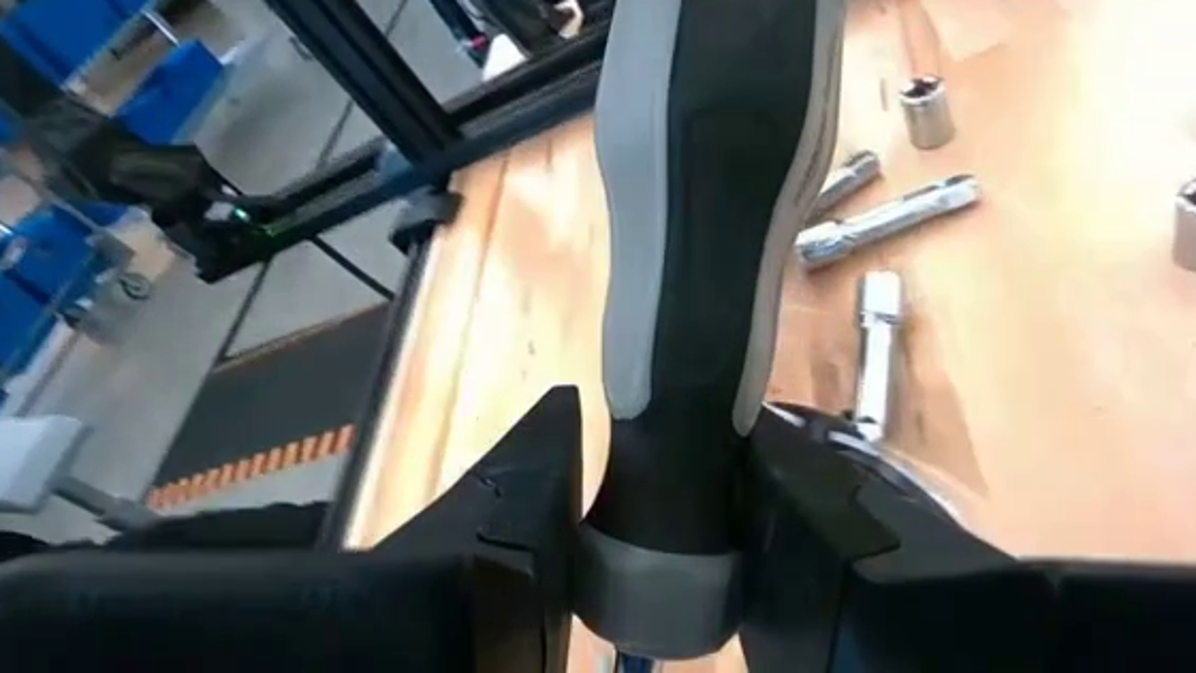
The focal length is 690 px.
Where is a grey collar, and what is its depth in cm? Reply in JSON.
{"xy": [641, 588], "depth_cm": 8.0}
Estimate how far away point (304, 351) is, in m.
2.032
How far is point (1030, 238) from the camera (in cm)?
24.1
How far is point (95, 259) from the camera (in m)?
3.015
